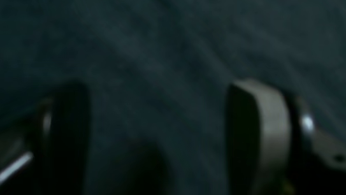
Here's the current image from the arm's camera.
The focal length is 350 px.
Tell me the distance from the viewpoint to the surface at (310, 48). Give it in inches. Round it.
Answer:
Approximately 8 in.
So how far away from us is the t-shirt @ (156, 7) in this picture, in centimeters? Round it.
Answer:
15 cm, roughly.
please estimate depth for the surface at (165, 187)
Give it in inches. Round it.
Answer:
Depth: 6 in.
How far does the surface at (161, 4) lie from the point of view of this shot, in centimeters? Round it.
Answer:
Approximately 16 cm.
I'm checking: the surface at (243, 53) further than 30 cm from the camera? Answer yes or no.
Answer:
No.
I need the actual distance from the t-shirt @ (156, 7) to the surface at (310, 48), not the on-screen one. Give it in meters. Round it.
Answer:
approx 0.09 m
